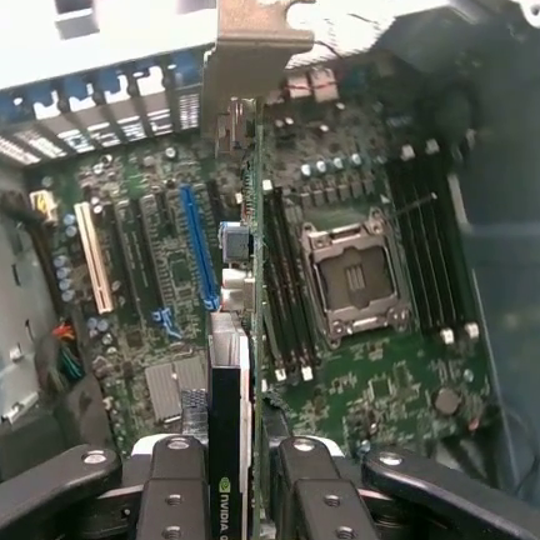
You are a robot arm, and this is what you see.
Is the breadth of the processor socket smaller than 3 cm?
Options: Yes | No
No
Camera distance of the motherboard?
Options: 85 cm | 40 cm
40 cm
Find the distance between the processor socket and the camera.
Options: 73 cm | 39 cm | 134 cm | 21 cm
39 cm
